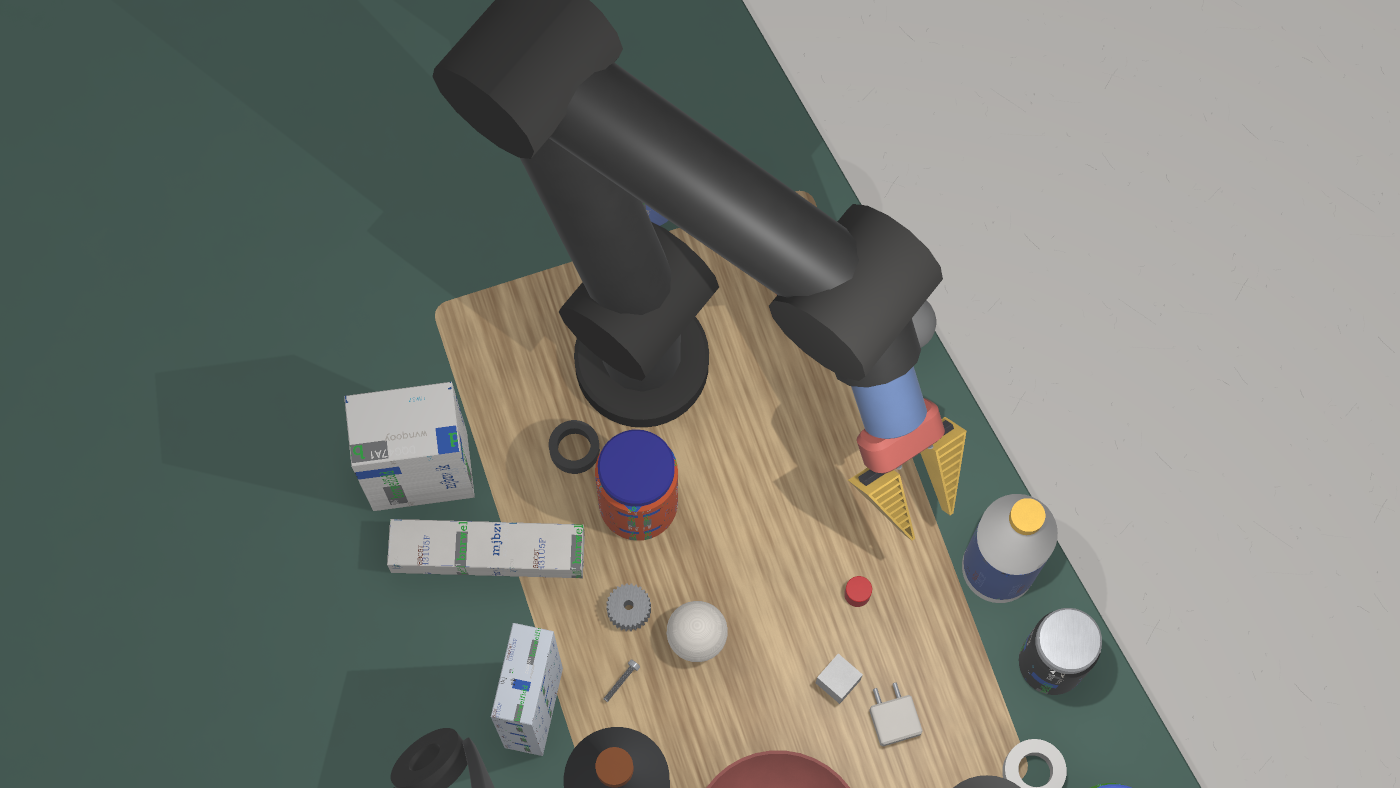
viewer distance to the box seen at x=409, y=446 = 2.15 m
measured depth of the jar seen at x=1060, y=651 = 2.15 m
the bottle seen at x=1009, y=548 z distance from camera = 2.13 m
